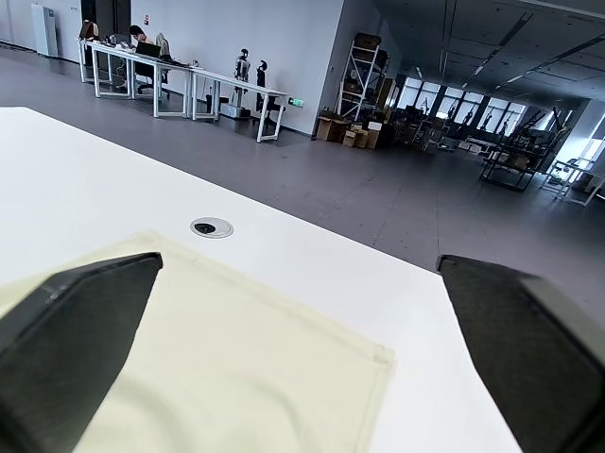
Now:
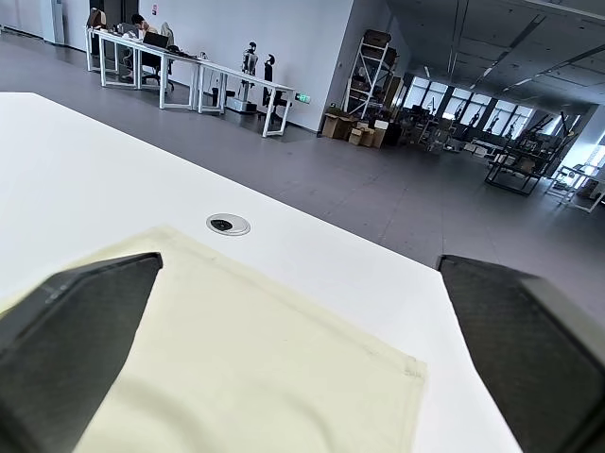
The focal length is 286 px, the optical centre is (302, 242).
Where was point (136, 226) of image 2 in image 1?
[121, 232]
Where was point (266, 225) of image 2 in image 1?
[248, 227]
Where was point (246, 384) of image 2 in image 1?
[219, 374]
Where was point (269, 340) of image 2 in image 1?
[245, 333]
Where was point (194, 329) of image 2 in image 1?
[172, 326]
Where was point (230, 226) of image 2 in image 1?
[213, 229]
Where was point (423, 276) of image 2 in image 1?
[401, 271]
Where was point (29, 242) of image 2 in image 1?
[19, 249]
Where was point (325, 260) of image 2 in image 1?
[305, 258]
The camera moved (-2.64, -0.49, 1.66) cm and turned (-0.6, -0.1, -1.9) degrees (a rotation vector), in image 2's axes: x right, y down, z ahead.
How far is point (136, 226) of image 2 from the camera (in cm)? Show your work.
Same point in image 1: (121, 232)
Lens distortion: small
Without the rotation = (121, 232) rotated by (0.6, 0.1, 1.9) degrees = (122, 223)
Parallax in x = 122 − 136 = -14 px
Pixels from centre = 122 − 302 = -180 px
Depth = (focal length × move right − pixels from centre × move ahead) ÷ parallax = (286 × (-2.64) − (-180) × 1.66) ÷ (-14) = (-755.04 − (-298.8)) ÷ (-14) = -456.24 ÷ (-14) = 32.6 cm
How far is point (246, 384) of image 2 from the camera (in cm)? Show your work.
Same point in image 1: (219, 374)
Lens distortion: small
Without the rotation = (219, 374) rotated by (0.6, 0.1, 1.9) degrees = (216, 368)
Parallax in x = 216 − 246 = -30 px
Pixels from centre = 216 − 302 = -86 px
Depth = (focal length × move right − pixels from centre × move ahead) ÷ parallax = (286 × (-2.64) − (-86) × 1.66) ÷ (-30) = (-755.04 − (-142.76)) ÷ (-30) = -612.28 ÷ (-30) = 20.4 cm
